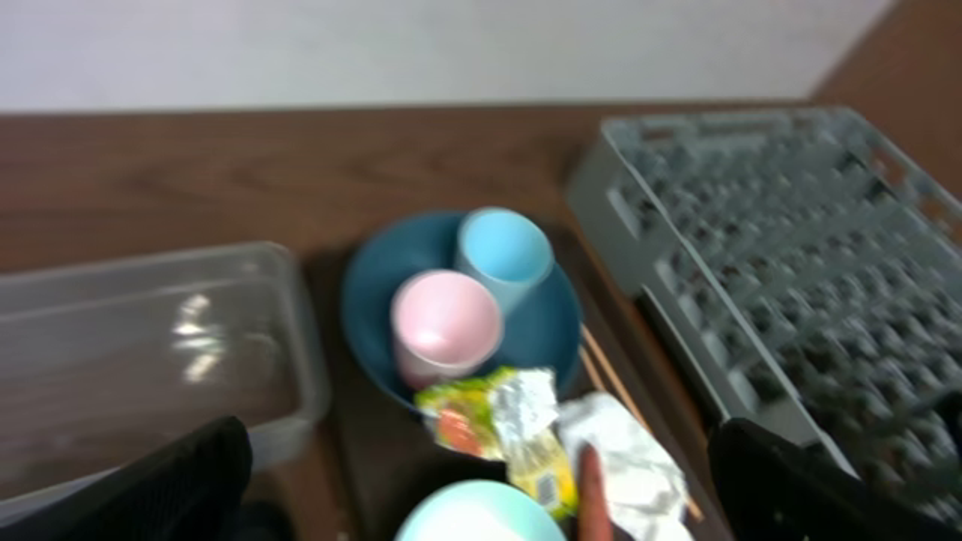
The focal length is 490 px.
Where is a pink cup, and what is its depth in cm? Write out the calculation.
Position in the image: (445, 314)
Edge pixels: (429, 270), (459, 377)
Size in the image = √((459 − 429)² + (377 − 270)²) = 111 px
Real size ≈ 8.2 cm
Depth = focal length × real size ÷ size in the image = 490 × 8.2 ÷ 111 = 36.2 cm
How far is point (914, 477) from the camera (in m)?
0.435
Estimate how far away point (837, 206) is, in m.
0.682
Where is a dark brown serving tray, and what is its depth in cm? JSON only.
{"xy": [396, 466], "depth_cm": 36.1}
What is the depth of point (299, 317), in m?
0.340
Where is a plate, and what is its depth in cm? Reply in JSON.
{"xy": [412, 248], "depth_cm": 45.3}
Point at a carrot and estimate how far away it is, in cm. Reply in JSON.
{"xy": [589, 481], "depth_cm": 37.4}
